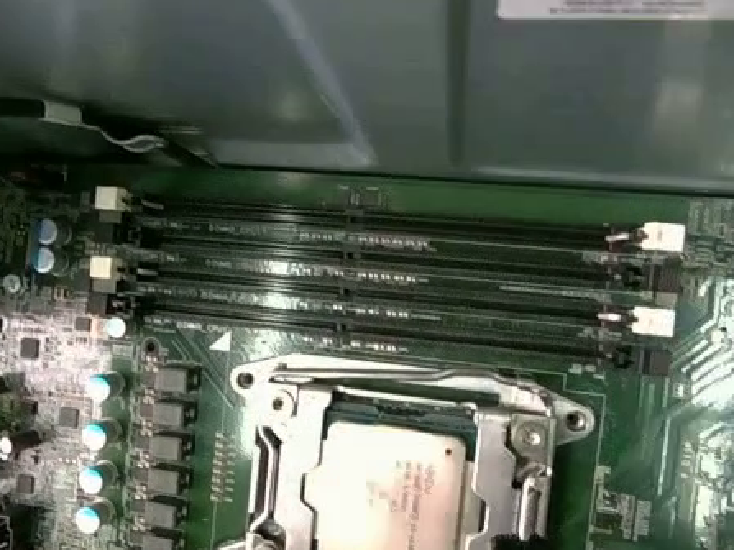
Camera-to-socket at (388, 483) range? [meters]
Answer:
around 0.178 m
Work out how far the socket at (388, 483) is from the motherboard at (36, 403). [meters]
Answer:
around 0.117 m
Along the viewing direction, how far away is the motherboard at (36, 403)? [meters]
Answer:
around 0.202 m
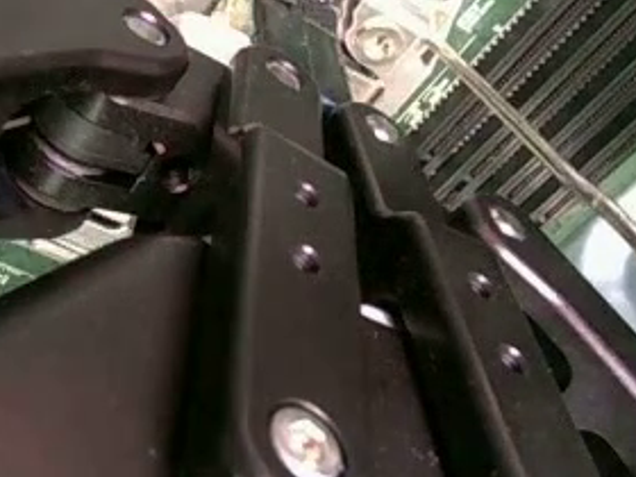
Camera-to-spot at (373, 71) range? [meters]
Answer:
around 0.161 m
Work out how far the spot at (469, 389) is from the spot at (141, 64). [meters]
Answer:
around 0.056 m
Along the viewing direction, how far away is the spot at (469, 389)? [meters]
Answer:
around 0.091 m
